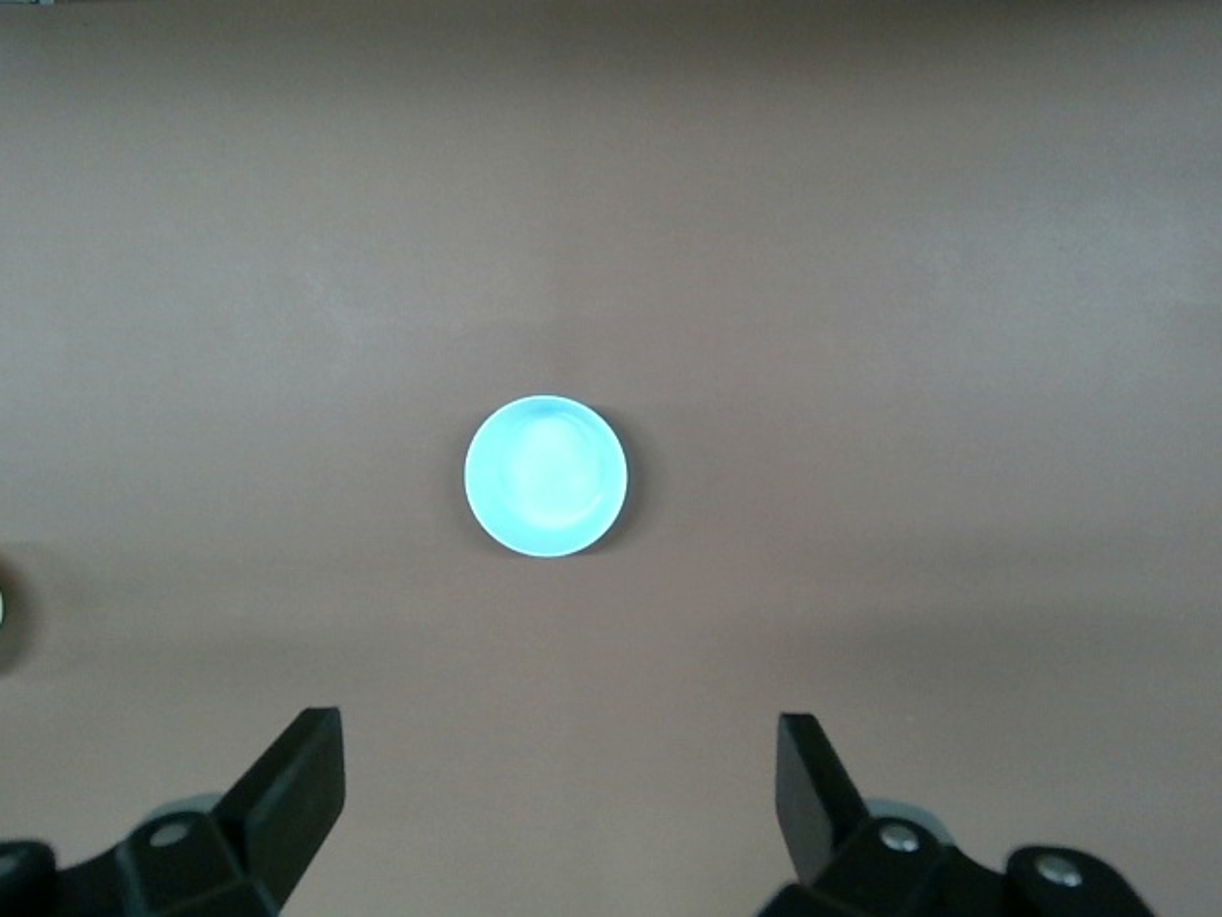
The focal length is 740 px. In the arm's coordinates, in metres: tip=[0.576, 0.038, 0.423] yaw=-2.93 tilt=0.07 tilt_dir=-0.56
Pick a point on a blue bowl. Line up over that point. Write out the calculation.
Blue bowl: pixel (548, 476)
Spot straight below the gripper: (625, 501)
Gap right in the picture ≈ -0.060 m
Gap up in the picture ≈ 0.021 m
Picture right, in the arm's axes = (cos(yaw), sin(yaw)) = (cos(-2.93), sin(-2.93)) = (-0.978, -0.210)
Picture up, in the arm's axes = (-sin(yaw), cos(yaw)) = (0.210, -0.978)
Move = gap right × picture right + gap up × picture up = -0.060 × (-0.978, -0.210) + 0.021 × (0.210, -0.978) = (0.063, -0.008) m
Target = tip + move = (0.576, 0.038) + (0.063, -0.008) = (0.639, 0.030) m
Distance to move = √(0.063² + (-0.008)²) = 0.064 m
Lined up before moving (within 0.02 m)? 0.064 ≥ 0.02, so no
